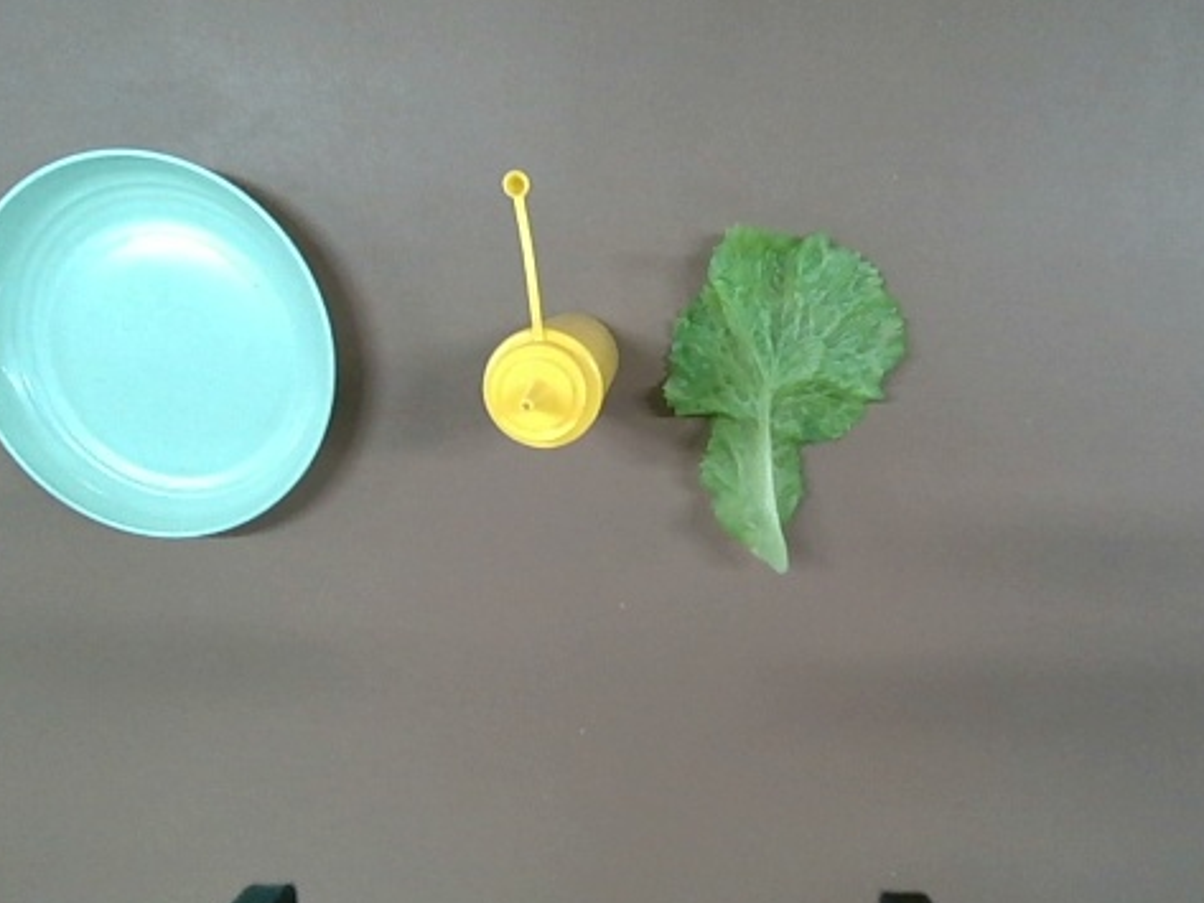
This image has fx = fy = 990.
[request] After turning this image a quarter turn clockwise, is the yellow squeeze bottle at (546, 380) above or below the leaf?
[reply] Above.
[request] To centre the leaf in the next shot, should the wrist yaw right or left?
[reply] Right.
